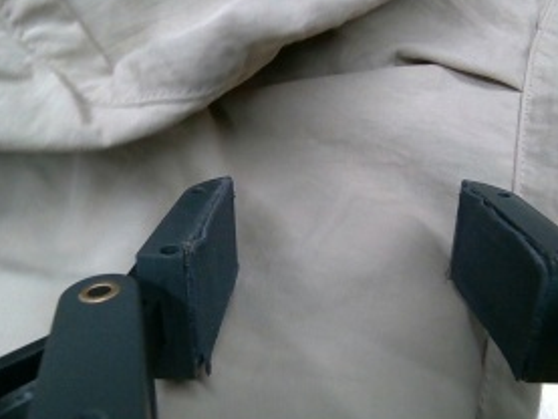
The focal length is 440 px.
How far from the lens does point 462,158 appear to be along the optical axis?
0.105 meters

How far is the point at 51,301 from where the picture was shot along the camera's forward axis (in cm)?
9.8

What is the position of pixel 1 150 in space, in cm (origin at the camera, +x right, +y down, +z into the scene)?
(-6.7, -1.5, 11.0)

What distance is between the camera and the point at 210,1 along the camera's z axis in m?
0.132

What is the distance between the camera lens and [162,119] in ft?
0.367

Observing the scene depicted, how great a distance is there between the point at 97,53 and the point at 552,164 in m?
0.126

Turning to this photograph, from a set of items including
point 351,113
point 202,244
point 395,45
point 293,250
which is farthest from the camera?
point 395,45

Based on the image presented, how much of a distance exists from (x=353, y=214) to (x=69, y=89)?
80 mm

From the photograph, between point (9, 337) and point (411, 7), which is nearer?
point (9, 337)

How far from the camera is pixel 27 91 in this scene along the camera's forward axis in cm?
11.8

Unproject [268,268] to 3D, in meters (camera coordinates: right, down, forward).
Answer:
(-0.002, 0.013, 0.098)

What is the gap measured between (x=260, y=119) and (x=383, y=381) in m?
0.075

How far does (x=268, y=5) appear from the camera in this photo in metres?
0.114

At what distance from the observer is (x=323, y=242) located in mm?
99

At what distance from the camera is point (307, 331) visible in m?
0.091

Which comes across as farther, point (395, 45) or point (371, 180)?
point (395, 45)

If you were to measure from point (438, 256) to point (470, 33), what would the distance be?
0.087 m

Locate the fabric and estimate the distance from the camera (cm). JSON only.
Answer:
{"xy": [337, 260], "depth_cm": 9.6}
